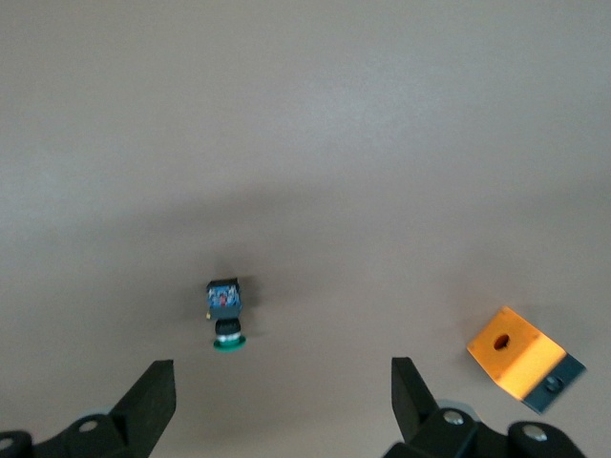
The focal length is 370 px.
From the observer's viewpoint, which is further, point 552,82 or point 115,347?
point 115,347

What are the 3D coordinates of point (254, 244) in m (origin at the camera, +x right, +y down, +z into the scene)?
(-0.062, 0.016, 0.429)

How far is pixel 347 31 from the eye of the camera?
383 mm

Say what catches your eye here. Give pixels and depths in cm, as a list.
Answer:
- button (226,313): 41.4 cm

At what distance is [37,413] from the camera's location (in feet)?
1.53

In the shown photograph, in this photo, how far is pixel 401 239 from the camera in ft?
1.41

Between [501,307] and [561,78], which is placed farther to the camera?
[501,307]

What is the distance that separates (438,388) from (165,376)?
421 millimetres

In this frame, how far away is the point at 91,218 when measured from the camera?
1.379 feet

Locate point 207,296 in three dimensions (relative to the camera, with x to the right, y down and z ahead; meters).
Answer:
(-0.119, 0.079, 0.440)

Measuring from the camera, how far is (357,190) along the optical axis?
41.7 centimetres

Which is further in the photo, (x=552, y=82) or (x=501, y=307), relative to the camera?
(x=501, y=307)

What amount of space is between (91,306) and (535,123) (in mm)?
555

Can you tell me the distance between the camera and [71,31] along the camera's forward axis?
380 mm

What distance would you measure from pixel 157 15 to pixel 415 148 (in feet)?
1.01

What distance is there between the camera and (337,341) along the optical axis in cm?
45.4

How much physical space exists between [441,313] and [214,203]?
30.0 centimetres

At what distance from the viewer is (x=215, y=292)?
0.41 metres
